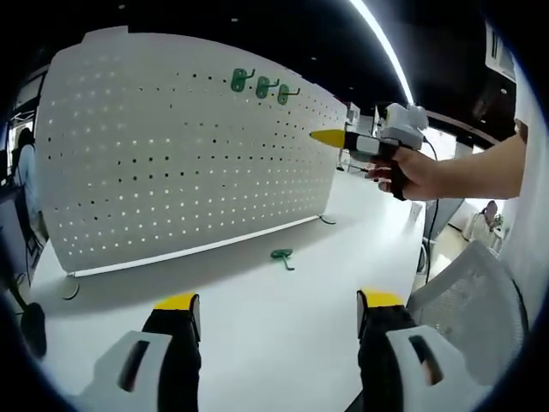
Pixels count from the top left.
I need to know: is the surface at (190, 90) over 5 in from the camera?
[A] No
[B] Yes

B

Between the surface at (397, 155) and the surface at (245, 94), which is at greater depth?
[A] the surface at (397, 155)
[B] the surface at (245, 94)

B

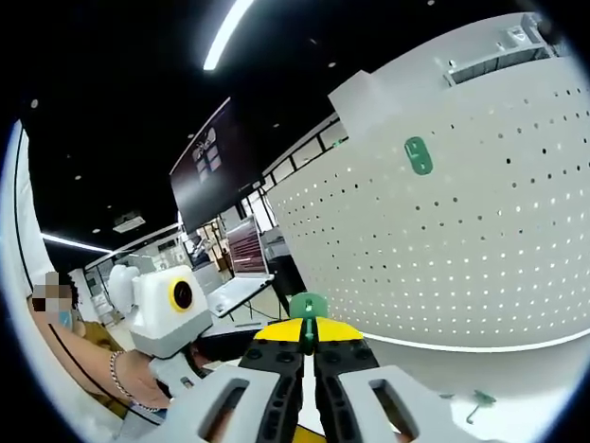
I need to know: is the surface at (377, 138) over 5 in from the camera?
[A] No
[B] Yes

B

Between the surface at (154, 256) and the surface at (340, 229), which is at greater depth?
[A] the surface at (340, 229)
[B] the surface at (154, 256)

B

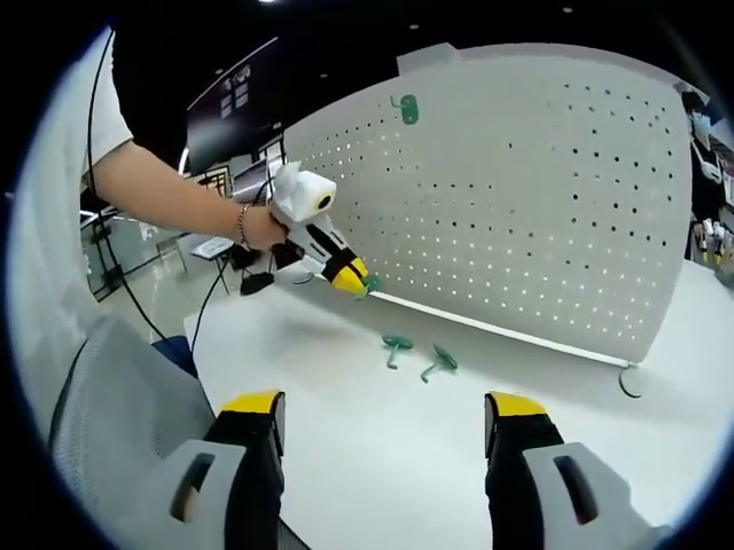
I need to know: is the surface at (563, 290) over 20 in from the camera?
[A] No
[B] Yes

A

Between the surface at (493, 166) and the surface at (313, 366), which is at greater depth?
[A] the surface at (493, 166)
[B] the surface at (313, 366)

B

